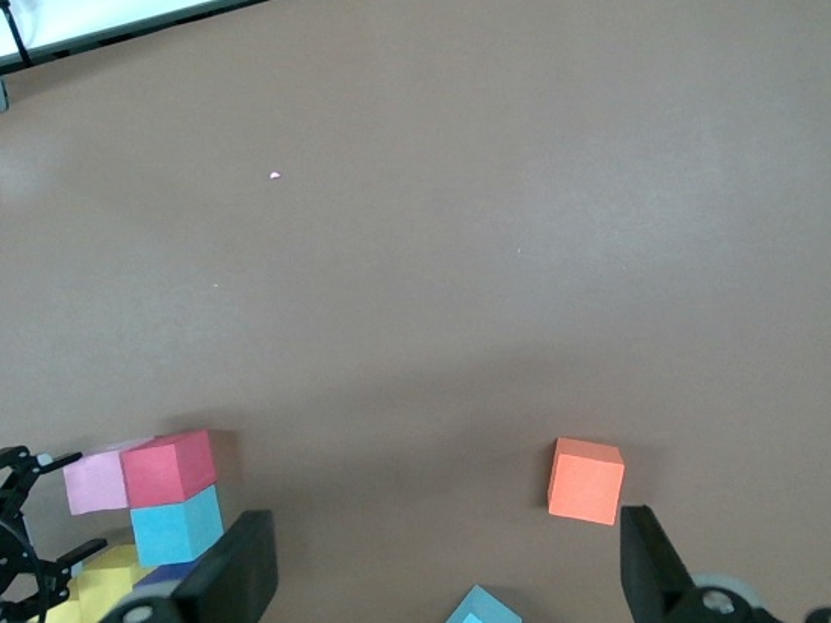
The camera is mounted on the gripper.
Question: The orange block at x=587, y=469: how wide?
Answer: approx. 6.4 cm

